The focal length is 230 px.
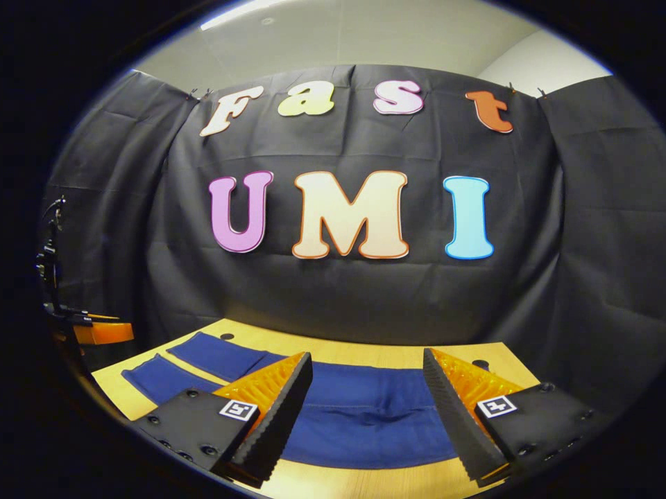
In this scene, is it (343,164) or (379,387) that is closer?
(379,387)

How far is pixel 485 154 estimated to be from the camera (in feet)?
1.819

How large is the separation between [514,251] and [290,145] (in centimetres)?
85.5

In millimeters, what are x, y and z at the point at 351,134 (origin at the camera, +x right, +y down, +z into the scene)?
(45, -440, 651)

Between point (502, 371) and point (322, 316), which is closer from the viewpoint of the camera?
point (502, 371)

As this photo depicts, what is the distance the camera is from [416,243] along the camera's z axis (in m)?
0.614

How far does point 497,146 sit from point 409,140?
1.098ft

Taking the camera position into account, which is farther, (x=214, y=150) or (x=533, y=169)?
(x=214, y=150)

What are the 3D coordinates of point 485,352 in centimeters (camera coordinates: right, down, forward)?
(46.8, 37.7, 50.8)

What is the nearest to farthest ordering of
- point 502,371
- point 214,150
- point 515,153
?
point 502,371 < point 515,153 < point 214,150

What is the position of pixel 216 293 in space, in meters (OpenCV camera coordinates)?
(-0.464, 0.186, 0.766)

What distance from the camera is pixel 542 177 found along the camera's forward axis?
0.500 meters

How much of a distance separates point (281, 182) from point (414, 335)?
0.712 meters

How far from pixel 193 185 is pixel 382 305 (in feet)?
2.950

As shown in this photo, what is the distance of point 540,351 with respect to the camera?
1.674 feet

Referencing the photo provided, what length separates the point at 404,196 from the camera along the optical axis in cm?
61.5

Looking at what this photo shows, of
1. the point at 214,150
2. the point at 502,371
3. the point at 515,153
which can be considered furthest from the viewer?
the point at 214,150

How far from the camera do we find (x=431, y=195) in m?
0.600

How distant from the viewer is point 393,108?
63.4 cm

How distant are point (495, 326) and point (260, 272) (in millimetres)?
843

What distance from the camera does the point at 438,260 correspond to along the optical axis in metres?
0.602

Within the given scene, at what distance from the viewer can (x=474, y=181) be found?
56.3cm

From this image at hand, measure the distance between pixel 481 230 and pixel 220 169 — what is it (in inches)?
37.62
